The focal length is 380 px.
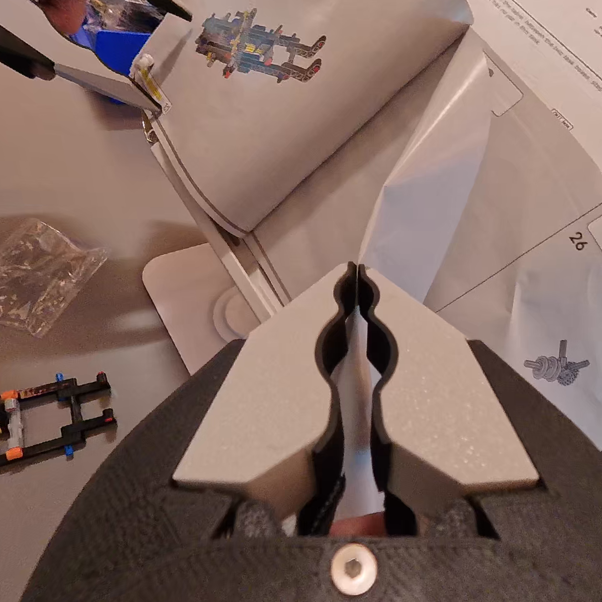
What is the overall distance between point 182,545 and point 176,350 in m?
0.373

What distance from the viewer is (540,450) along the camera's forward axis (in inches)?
2.47

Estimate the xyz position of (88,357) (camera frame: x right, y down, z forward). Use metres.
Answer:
(-0.191, 0.053, 0.398)

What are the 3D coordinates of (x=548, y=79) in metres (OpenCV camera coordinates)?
(0.146, -0.129, 0.203)

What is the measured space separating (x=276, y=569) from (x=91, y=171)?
1.822ft

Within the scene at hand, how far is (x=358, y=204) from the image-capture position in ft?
0.793

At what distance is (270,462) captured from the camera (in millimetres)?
68

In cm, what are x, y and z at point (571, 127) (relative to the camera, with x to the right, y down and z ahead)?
(15.3, -9.7, 19.3)

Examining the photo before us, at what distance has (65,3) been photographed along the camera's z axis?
323 mm

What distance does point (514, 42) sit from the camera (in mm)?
214

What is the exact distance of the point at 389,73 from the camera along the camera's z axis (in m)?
0.223

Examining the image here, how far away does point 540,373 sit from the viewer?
0.195m

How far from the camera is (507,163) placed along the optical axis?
7.97 inches

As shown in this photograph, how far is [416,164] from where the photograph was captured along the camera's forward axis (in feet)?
0.487
